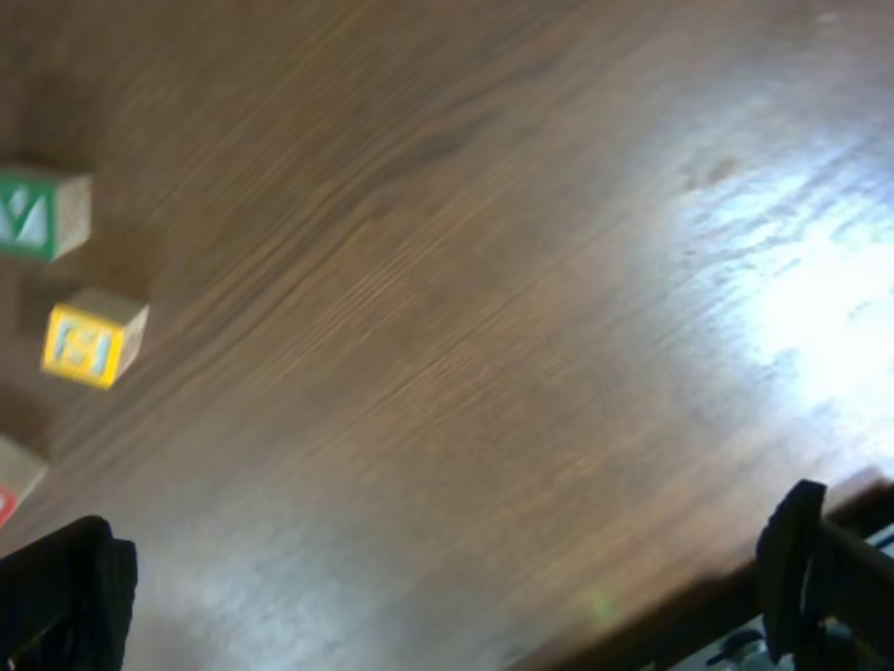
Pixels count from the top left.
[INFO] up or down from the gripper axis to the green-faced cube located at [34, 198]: up
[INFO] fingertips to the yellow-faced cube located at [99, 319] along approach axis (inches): 6.6
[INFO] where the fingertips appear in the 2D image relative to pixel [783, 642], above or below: above
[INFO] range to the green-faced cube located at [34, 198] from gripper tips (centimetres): 22.5
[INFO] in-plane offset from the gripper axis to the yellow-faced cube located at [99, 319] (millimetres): 138 left; 31 down
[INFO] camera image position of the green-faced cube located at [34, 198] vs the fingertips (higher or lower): higher
